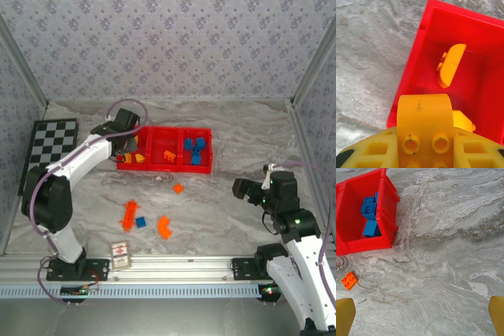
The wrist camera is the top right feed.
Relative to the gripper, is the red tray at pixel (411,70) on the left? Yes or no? yes
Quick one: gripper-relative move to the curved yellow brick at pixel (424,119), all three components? left by 0 millimeters / up by 24 millimeters / back by 11 millimeters
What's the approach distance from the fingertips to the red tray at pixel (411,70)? approx. 62 millimeters
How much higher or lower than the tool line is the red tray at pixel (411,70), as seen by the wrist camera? up by 25 millimeters
